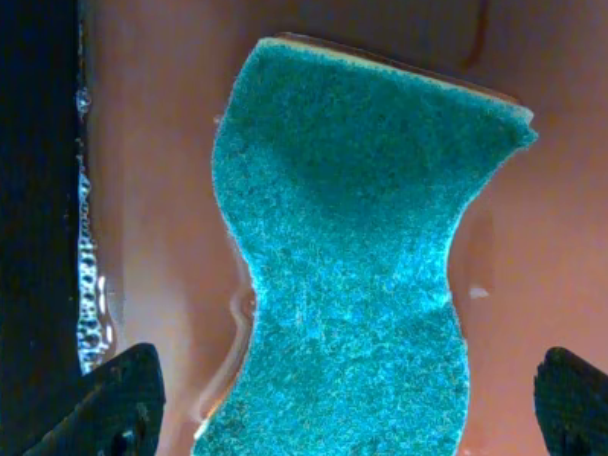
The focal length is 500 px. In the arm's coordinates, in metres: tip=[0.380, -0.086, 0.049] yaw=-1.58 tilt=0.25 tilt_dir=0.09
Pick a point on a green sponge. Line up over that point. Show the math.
Green sponge: pixel (361, 148)
Where the gripper would land: (348, 306)
Gap right in the image ≈ 0.003 m
Gap up in the image ≈ 0.040 m
Image right, in the arm's axes = (cos(yaw), sin(yaw)) = (cos(-1.58), sin(-1.58)) = (-0.009, -1.000)
Image up, in the arm's axes = (-sin(yaw), cos(yaw)) = (1.000, -0.009)
Move = gap right × image right + gap up × image up = 0.003 × (-0.009, -1.000) + 0.040 × (1.000, -0.009) = (0.040, -0.003) m
Target = tip + move = (0.380, -0.086) + (0.040, -0.003) = (0.420, -0.089) m
Length of the move = √(0.040² + (-0.003)²) = 0.040 m
Lined up before the move (within 0.02 m)? 0.040 ≥ 0.02, so no
